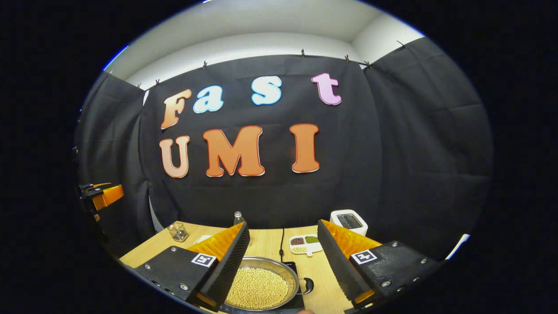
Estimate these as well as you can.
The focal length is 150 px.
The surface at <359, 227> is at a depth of 39.6 cm.
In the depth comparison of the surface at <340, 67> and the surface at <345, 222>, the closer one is the surface at <345, 222>.
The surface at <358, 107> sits 78.8 cm from the camera.
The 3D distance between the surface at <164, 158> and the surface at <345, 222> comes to 114.0 cm.
